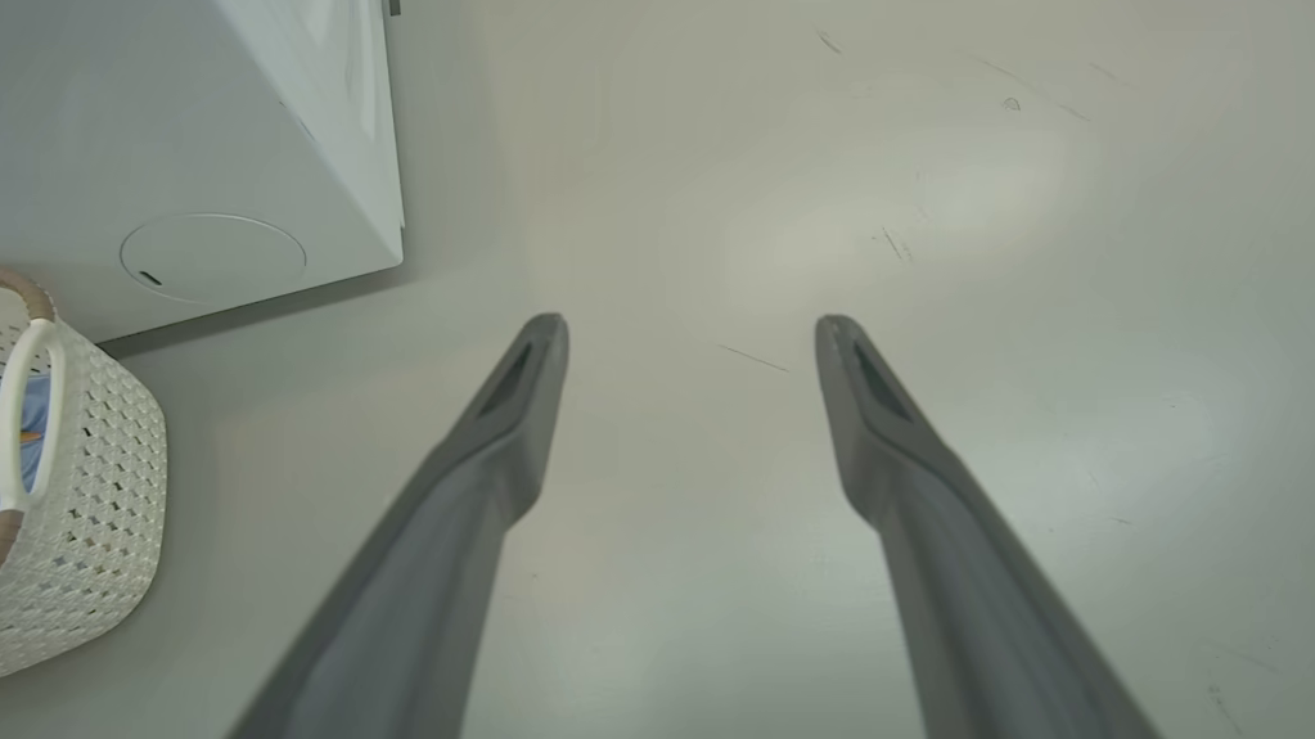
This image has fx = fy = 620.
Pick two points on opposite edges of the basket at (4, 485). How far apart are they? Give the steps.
Real size ≈ 23.6 cm
Edge pixels: (4, 270), (4, 675)
Size in the image = 675 − 270 = 405 px
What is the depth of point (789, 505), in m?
0.437
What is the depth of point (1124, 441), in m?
0.455
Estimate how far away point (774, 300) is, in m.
0.522
